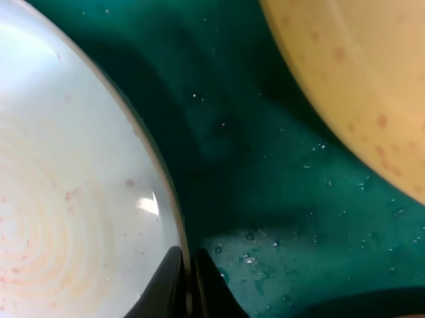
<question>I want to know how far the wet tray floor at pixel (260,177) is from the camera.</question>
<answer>That's 10 cm.</answer>
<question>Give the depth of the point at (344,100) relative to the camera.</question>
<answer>The camera is 9 cm from the point at (344,100).</answer>
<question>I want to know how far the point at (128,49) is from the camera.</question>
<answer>9 cm.</answer>
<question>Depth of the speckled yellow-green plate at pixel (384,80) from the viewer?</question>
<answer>It's about 8 cm away.</answer>
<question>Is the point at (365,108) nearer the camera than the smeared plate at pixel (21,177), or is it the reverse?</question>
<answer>The point at (365,108) is closer to the camera.</answer>
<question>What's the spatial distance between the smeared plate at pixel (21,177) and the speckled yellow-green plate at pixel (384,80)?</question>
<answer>Just about 13 cm.</answer>
